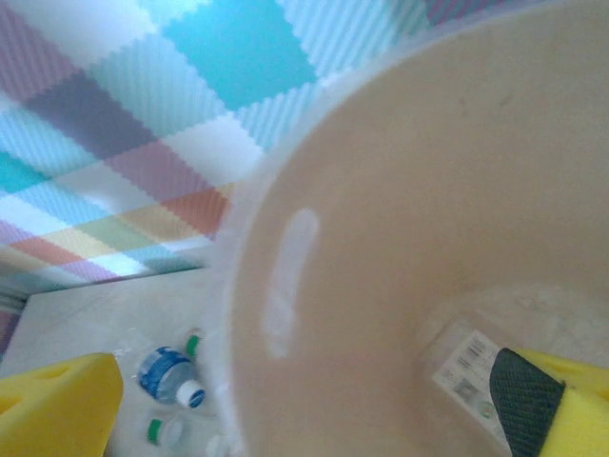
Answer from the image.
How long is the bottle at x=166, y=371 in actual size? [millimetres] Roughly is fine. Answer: 98 mm
